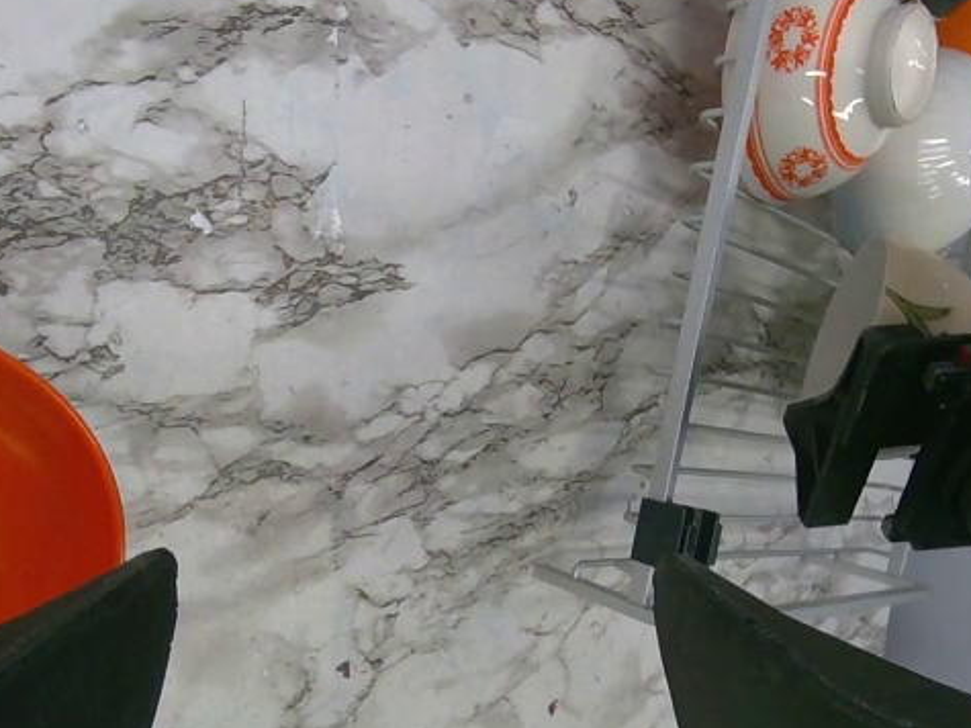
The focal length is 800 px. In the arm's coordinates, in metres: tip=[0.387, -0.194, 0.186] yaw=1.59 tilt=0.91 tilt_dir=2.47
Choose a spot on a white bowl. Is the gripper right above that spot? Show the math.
White bowl: at (849, 52)
Spot straight below the gripper: (122, 443)
Gap right in the image ≈ 0.284 m
Gap up in the image ≈ 0.151 m
Image right, in the arm's axes = (cos(yaw), sin(yaw)) = (cos(1.59), sin(1.59)) = (-0.019, 1.000)
Image up, in the arm's axes = (-sin(yaw), cos(yaw)) = (-1.000, -0.019)
Move = gap right * image right + gap up * image up = 0.284 * (-0.019, 1.000) + 0.151 * (-1.000, -0.019) = (-0.156, 0.281) m
Goal = tip + move = (0.387, -0.194) + (-0.156, 0.281) = (0.231, 0.087) m
Distance to move = sqrt((-0.156)^2 + 0.281^2) = 0.321 m
Lined up (within 0.02 m)? 0.321 >= 0.02, so no
